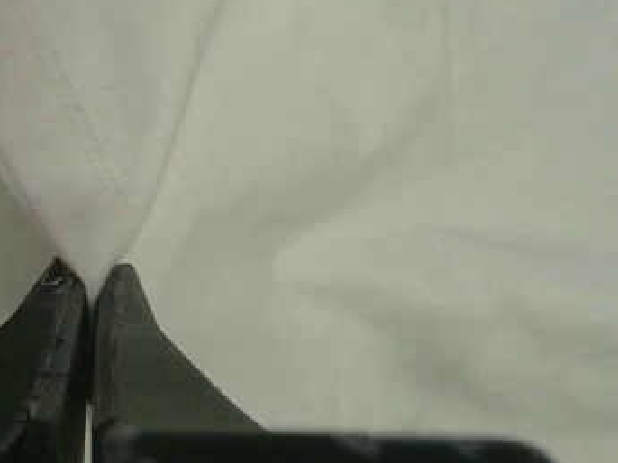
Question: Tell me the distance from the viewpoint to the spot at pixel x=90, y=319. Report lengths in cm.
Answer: 11.0 cm or so.

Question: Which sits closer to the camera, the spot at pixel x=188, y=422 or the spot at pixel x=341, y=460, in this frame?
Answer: Closer: the spot at pixel x=341, y=460

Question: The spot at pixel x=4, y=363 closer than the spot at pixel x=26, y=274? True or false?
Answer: true

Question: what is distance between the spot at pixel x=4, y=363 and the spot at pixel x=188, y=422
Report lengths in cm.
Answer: Roughly 2.7 cm in a straight line.

